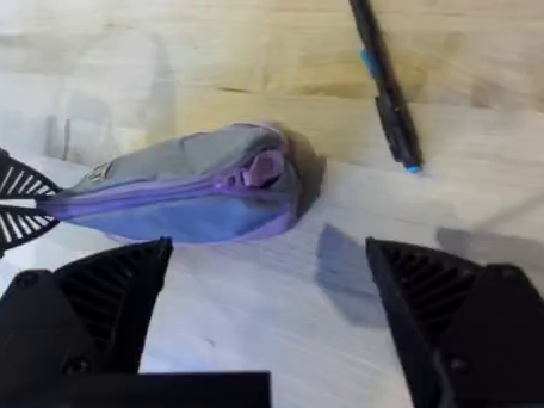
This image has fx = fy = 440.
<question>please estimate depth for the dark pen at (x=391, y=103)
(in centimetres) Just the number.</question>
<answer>28.7</answer>
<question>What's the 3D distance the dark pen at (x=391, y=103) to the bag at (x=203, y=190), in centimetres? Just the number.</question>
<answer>13.6</answer>
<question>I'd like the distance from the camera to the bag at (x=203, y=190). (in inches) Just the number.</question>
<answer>10.3</answer>
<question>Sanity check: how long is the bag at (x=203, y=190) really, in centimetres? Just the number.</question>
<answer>16.6</answer>
